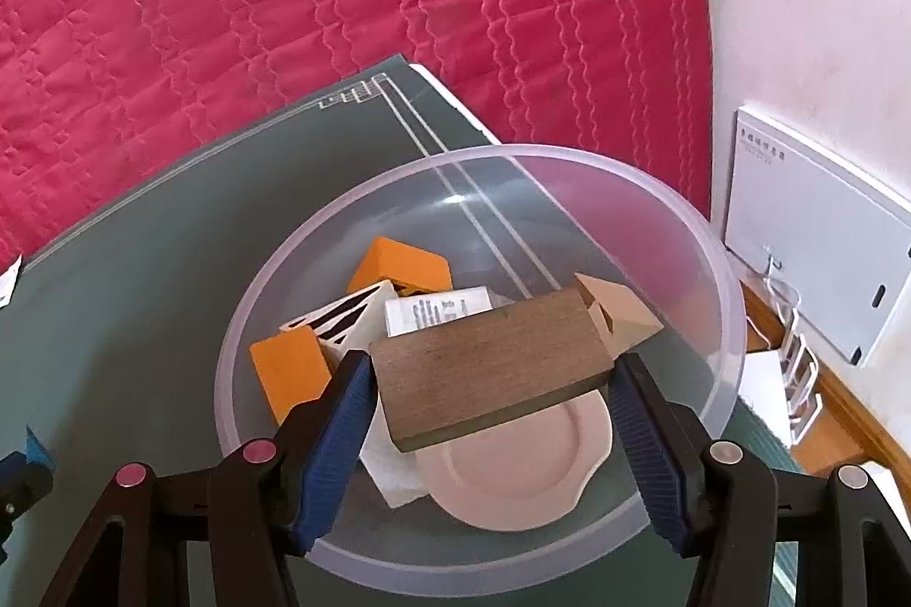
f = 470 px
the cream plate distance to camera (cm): 14
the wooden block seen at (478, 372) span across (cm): 3
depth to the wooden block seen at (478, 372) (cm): 11
